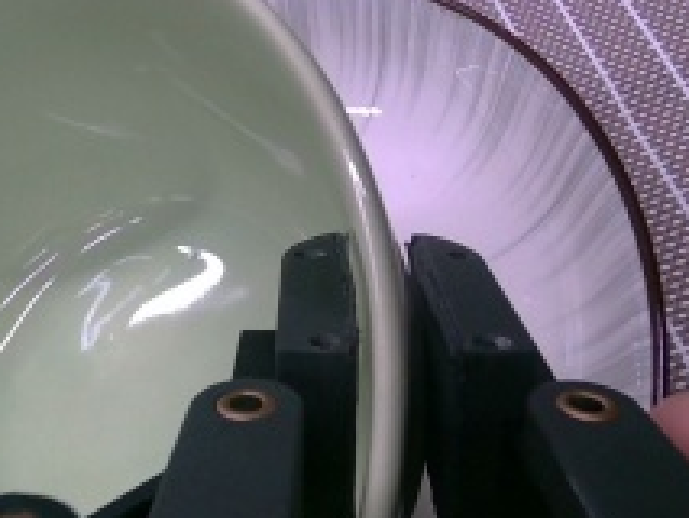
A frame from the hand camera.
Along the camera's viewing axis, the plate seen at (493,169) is 6 in out.
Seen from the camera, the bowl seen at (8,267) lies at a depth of 7 in.
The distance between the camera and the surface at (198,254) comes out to 7 in.
